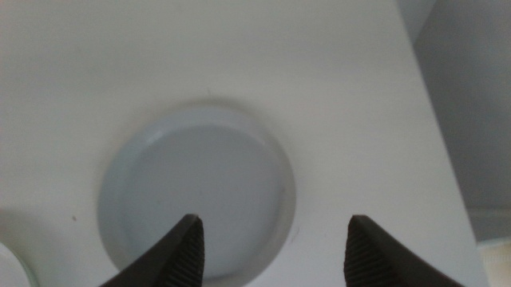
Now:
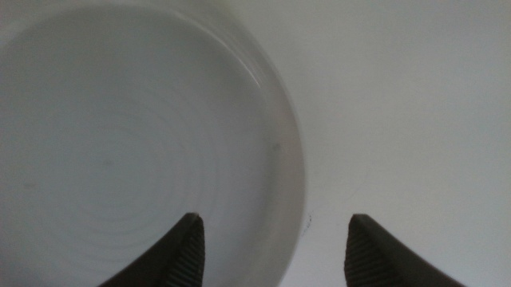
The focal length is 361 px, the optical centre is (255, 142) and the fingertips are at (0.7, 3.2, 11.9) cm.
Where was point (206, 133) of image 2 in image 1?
[249, 182]
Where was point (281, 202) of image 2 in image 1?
[283, 219]
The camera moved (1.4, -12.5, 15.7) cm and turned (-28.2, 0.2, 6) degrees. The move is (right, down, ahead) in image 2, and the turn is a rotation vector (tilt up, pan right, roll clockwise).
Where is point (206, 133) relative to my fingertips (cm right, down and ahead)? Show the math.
In image 1: (249, 182)
Lens distortion: small
With the camera's turn undone = (249, 182) rotated by (28.2, -0.2, -6) degrees = (242, -2)
Parallax in y = -2 - 133 = -135 px
Pixels from centre = -2 - 142 = -144 px
Depth = (focal length * move down - pixels from centre * move ahead) / parallax = (361 * (-12.5) - (-144) * 15.7) / (-135) = (-4512.5 - (-2260.8)) / (-135) = -2251.7 / (-135) = 16.7 cm
Right of the camera = (x - centre x) * depth / focal length = (206 - 255) * 16.7 / 361 = -2.3 cm
Down from the camera = (y - centre y) * depth / focal length = (133 - 142) * 16.7 / 361 = -0.4 cm
Offset = (right, down, depth) - fingertips = (-2.3, -0.4, 16.7) - (0.7, 3.2, 11.9) = (-3.0, -3.6, 4.8) cm
Would the fingertips close on that exact spot? no
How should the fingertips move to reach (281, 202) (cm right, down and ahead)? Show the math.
In image 1: (283, 219)
Lens distortion: small
With the camera's turn undone = (283, 219) rotated by (28.2, -0.2, -6) degrees = (281, 34)
Parallax in y = 34 - 202 = -168 px
Pixels from centre = 34 - 142 = -108 px
Depth = (focal length * move down - pixels from centre * move ahead) / parallax = (361 * (-12.5) - (-108) * 15.7) / (-168) = (-4512.5 - (-1695.6)) / (-168) = -2816.9 / (-168) = 16.8 cm
Right of the camera = (x - centre x) * depth / focal length = (281 - 255) * 16.8 / 361 = 1.2 cm
Down from the camera = (y - centre y) * depth / focal length = (202 - 142) * 16.8 / 361 = 2.8 cm
Offset = (right, down, depth) - fingertips = (1.2, 2.8, 16.8) - (0.7, 3.2, 11.9) = (0.5, -0.4, 4.9) cm
Would the fingertips close on that exact spot? no
